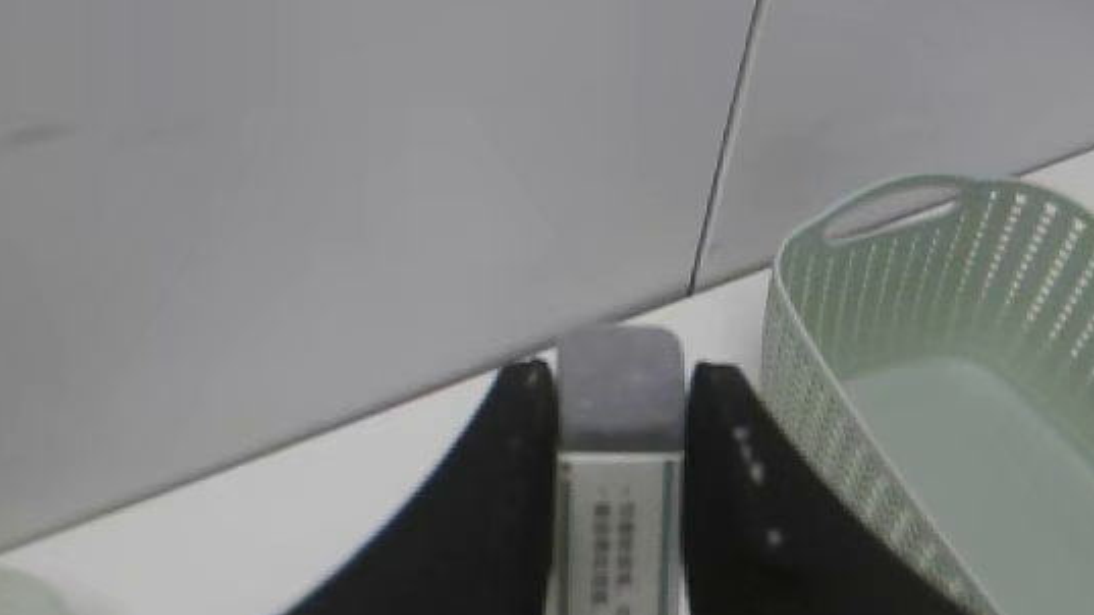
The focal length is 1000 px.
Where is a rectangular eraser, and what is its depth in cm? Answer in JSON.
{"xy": [622, 389], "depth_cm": 11.2}
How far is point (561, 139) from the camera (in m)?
0.361
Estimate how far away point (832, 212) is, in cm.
37.8
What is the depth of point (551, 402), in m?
0.107
